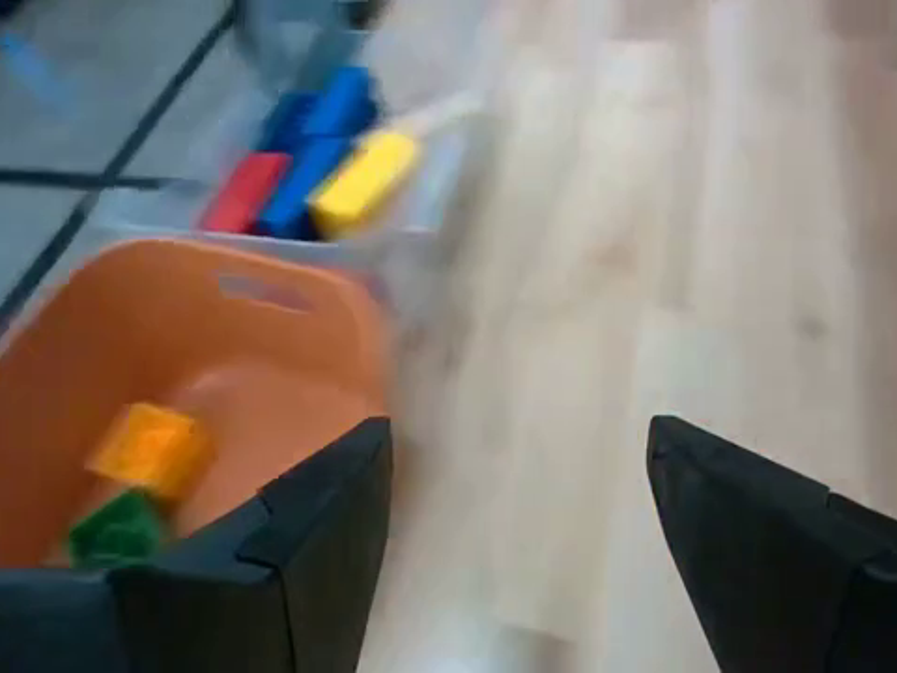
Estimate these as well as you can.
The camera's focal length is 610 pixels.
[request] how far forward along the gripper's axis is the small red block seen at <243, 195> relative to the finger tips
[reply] 23.2 centimetres.
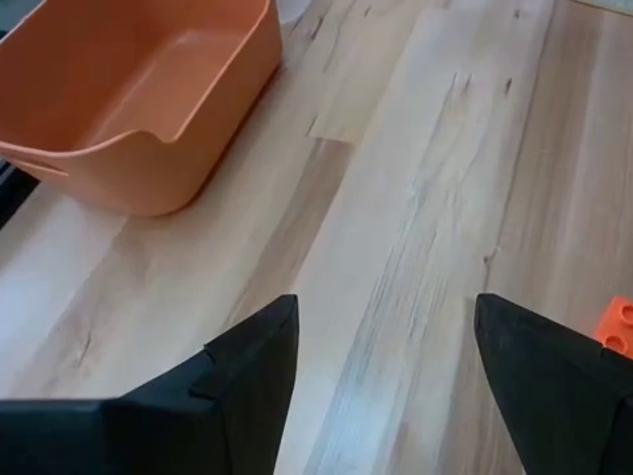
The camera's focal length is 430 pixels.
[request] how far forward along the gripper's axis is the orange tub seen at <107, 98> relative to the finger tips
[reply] 25.6 centimetres.
